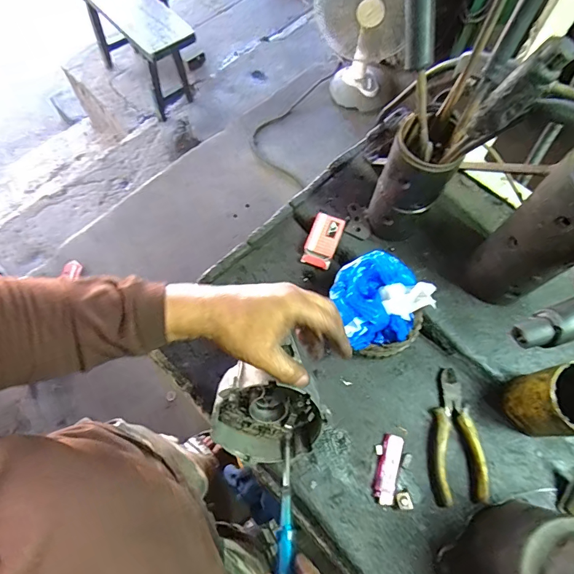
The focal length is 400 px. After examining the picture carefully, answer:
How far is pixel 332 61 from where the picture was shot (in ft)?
6.411

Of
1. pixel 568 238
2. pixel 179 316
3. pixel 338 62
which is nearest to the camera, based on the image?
pixel 179 316

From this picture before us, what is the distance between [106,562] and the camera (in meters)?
0.228

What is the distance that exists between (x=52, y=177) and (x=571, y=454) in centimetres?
254.5

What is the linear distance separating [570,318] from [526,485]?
0.923 ft

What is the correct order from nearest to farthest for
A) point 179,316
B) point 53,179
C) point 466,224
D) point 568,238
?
point 179,316
point 568,238
point 466,224
point 53,179

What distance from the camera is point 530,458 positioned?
1.601ft

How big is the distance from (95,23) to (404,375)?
2.382 metres

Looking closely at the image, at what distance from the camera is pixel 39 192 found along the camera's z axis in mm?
2193

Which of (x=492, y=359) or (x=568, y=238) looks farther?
(x=492, y=359)

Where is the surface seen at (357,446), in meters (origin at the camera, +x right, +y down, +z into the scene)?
(0.090, 0.202, 0.504)

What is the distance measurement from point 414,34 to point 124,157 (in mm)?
1922

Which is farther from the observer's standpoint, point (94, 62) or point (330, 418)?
point (94, 62)

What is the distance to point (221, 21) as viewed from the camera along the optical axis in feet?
7.924

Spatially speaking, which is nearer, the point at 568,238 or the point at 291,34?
the point at 568,238

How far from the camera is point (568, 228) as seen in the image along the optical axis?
39.3cm

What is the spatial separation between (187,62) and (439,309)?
7.212ft

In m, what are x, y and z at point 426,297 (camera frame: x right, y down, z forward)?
(0.170, 0.013, 0.486)

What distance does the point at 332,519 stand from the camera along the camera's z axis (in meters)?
0.467

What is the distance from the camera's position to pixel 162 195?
1626 millimetres

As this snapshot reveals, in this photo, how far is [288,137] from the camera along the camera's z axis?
1809mm

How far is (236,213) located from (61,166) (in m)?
1.341

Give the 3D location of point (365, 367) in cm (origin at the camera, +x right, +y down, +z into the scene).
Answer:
(10.6, 10.9, 53.9)
